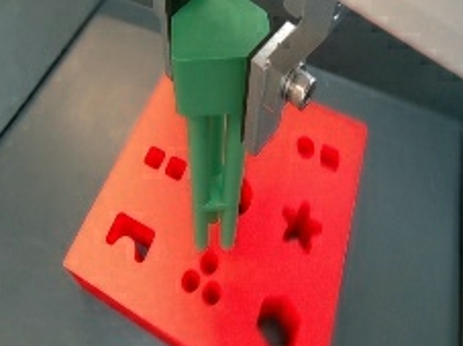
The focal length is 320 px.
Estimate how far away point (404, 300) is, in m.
0.309
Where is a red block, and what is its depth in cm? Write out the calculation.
Position in the image: (260, 314)
Opposite edges: (84, 224), (341, 269)
Span in the image = √((341 - 84)² + (269 - 224)²) = 261 px
Actual span ≈ 23.4 cm
Distance = focal length · actual span / span in the image = 320 · 23.4 / 261 = 28.7 cm
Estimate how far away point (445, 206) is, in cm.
35.0
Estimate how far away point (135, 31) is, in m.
0.487
